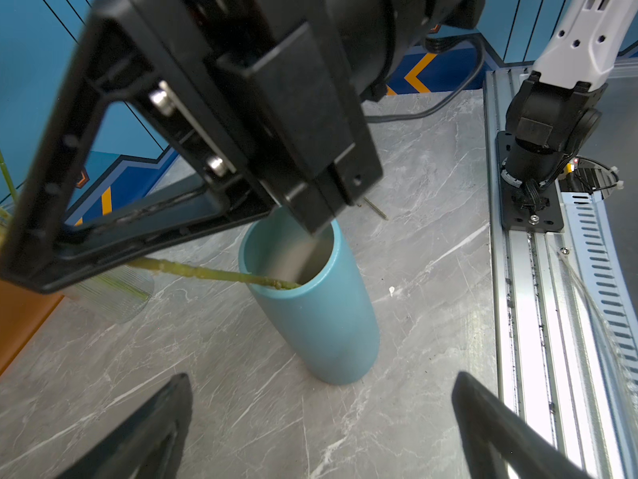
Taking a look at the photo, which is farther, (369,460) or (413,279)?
(413,279)

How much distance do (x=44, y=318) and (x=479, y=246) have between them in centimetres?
78.0

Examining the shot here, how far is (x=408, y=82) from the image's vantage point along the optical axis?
66.1cm

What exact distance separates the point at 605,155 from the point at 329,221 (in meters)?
0.554

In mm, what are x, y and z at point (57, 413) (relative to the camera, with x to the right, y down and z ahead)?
(-371, 231, 390)

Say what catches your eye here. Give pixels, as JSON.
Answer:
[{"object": "clear glass vase", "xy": [116, 295]}]

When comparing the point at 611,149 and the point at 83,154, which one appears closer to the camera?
the point at 83,154

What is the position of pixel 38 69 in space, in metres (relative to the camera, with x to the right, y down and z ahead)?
(-0.496, -0.281, 0.474)

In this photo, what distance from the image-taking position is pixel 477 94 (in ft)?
1.820

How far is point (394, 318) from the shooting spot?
0.349 metres

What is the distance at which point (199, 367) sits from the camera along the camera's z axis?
0.376 metres

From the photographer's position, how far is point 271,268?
218 millimetres

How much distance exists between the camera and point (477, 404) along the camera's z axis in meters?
0.082

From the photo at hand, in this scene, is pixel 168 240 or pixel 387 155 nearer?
pixel 168 240

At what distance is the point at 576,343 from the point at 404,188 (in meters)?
0.289

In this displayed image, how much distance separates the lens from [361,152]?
0.231 ft

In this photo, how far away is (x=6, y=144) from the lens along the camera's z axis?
451mm
